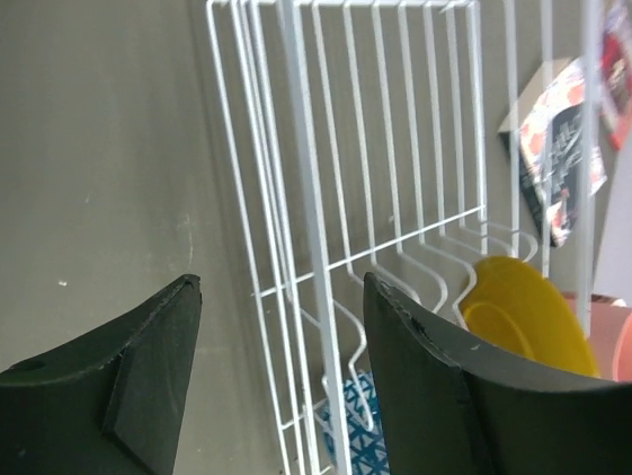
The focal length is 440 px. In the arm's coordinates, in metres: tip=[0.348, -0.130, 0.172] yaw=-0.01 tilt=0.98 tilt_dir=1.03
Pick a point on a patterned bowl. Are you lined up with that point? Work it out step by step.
Patterned bowl: at (367, 449)
Where the gripper would land, going straight down: (136, 244)
Error right in the picture ≈ 0.141 m
Error up in the picture ≈ -0.152 m
Picture right, in the arm's axes = (cos(yaw), sin(yaw)) = (cos(-0.01), sin(-0.01)) = (1.000, -0.010)
Picture up, in the arm's axes = (-sin(yaw), cos(yaw)) = (0.010, 1.000)
Move = error right × picture right + error up × picture up = 0.141 × (1.000, -0.010) + (-0.152) × (0.010, 1.000) = (0.139, -0.153) m
New position = tip + move = (0.348, -0.130) + (0.139, -0.153) = (0.487, -0.283) m
Distance to move = √(0.139² + (-0.153)²) = 0.207 m
Lined up (within 0.02 m)? 0.207 ≥ 0.02, so no
